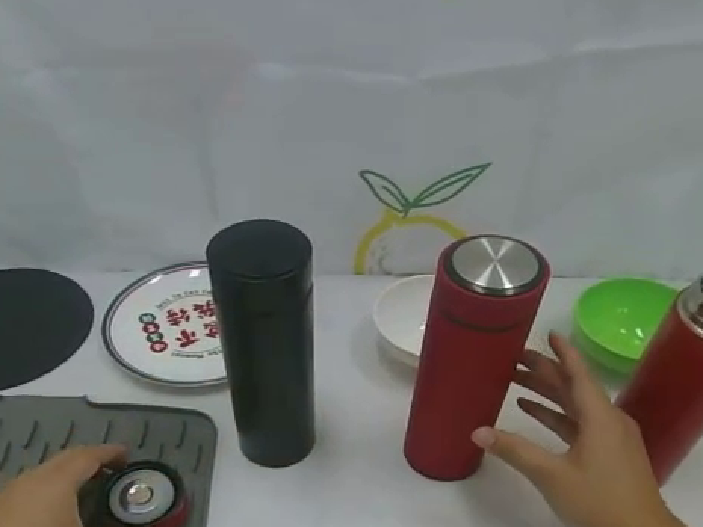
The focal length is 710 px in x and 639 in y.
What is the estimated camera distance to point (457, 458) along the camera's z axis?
0.527m

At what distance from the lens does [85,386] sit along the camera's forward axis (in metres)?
0.607

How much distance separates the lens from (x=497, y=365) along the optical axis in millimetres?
471

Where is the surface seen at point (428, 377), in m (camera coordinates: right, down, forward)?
(0.054, 0.088, 0.489)

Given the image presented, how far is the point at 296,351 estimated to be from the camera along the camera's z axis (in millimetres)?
483

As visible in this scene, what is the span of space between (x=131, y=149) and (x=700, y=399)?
0.510 meters

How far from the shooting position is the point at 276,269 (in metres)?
0.426

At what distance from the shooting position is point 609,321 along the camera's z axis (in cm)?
63.9

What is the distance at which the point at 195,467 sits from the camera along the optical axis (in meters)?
0.544

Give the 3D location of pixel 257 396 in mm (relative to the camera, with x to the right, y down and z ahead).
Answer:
(-68, 107, 501)

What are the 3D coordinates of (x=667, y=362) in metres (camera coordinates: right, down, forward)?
(0.203, 0.072, 0.465)

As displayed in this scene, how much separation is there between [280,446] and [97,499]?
0.145 metres

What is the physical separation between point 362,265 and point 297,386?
0.247 m

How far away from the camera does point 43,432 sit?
0.568 metres

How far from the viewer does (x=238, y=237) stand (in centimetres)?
42.8
